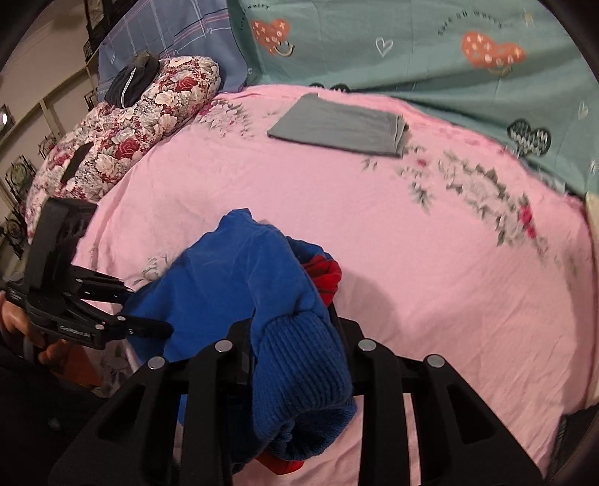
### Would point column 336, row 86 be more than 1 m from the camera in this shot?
no

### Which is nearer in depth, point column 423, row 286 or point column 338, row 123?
point column 423, row 286

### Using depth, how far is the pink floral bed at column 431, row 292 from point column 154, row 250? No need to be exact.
approx. 0.39 m

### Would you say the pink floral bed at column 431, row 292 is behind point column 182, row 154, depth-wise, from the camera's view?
no

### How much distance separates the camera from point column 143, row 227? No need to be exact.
approx. 0.35 m

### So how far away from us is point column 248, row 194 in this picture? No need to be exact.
approx. 0.36 m

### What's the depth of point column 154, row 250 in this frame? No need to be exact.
approx. 0.31 m

